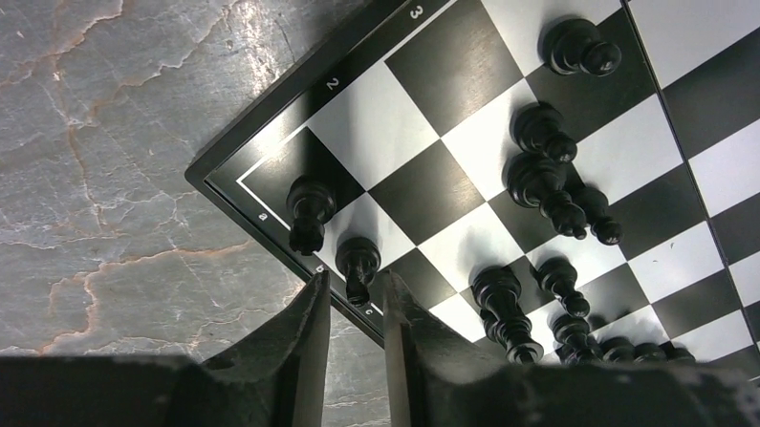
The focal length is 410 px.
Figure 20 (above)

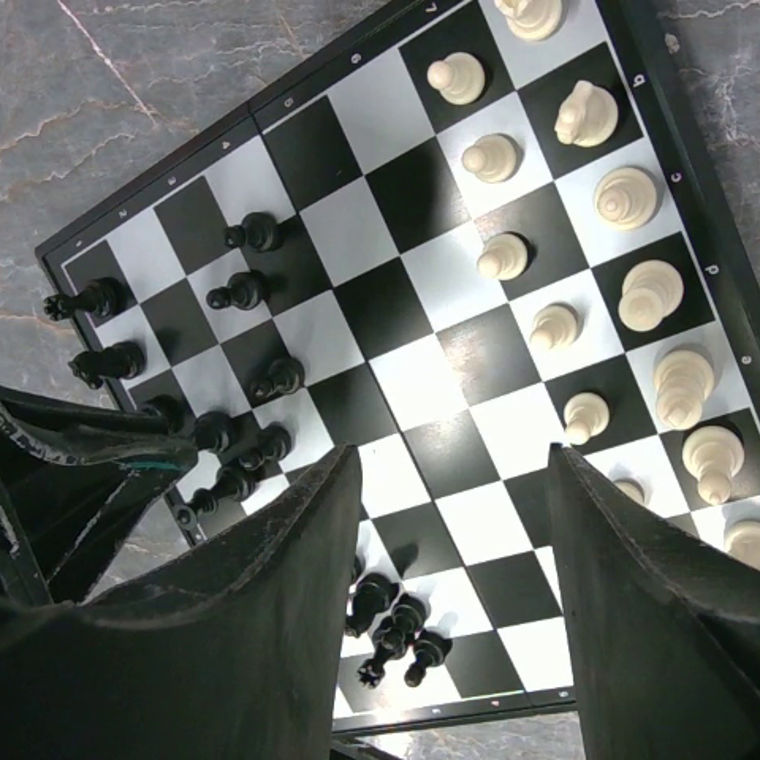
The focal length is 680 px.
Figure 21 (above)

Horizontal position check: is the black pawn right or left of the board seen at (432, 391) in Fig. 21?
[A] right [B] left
[B] left
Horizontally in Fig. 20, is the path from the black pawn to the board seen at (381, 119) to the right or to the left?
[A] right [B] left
[B] left
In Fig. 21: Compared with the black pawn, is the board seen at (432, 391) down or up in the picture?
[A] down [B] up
[A] down
